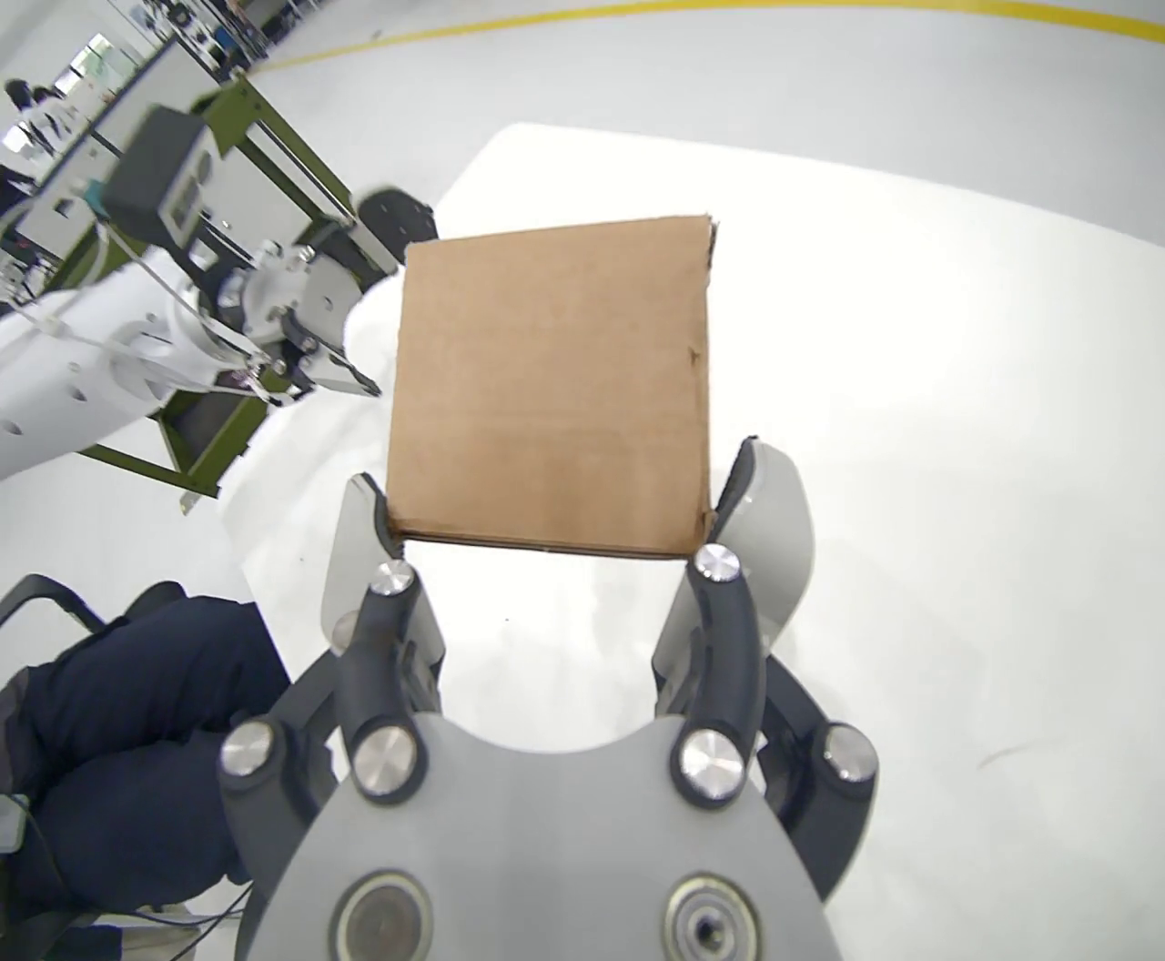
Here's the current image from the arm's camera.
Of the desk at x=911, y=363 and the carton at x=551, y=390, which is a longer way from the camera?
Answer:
the desk
